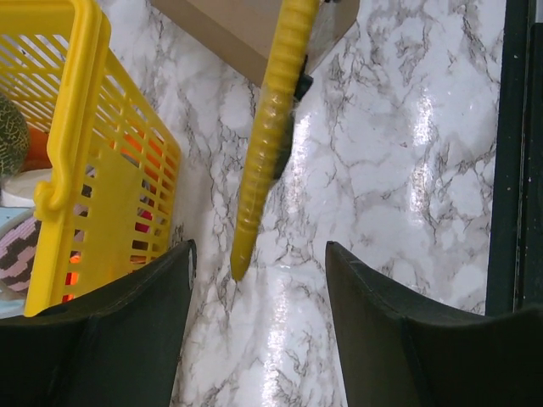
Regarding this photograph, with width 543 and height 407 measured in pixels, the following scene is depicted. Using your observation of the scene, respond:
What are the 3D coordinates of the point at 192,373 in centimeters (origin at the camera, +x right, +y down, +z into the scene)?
(-10.0, 20.4, 40.5)

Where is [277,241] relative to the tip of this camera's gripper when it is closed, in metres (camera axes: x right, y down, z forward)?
(0.012, 0.023, 0.268)

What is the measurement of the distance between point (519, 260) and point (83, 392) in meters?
0.451

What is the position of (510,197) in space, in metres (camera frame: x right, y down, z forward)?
(0.281, -0.012, 0.391)

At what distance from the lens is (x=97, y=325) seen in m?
0.067

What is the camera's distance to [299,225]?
0.417 meters

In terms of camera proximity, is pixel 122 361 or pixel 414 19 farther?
pixel 414 19

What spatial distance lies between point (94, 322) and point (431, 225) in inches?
15.73

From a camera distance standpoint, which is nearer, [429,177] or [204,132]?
[429,177]

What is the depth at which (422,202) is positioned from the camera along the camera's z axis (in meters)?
0.402

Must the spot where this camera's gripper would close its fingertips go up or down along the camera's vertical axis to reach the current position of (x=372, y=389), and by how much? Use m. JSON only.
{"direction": "down", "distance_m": 0.026}

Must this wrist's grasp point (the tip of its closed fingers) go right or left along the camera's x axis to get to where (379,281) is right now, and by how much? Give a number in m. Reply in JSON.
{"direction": "right", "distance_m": 0.037}

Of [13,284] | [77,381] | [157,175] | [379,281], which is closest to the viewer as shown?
[77,381]

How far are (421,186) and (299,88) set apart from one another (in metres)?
0.356

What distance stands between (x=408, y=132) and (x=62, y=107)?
0.371 meters

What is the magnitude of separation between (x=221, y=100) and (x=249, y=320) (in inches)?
11.56

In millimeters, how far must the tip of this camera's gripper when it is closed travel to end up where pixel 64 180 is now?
133

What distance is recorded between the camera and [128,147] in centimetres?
29.6

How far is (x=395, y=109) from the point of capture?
0.424m

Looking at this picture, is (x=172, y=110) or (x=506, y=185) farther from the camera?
(x=172, y=110)

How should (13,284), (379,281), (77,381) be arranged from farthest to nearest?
(13,284), (379,281), (77,381)

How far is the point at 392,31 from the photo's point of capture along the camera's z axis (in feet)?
1.450

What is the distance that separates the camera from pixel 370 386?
83mm

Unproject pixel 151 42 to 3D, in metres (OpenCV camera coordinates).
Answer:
(-0.182, -0.245, 0.489)

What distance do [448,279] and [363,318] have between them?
1.150 ft

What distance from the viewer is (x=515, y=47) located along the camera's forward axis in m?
0.417

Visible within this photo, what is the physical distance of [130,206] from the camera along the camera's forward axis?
309mm
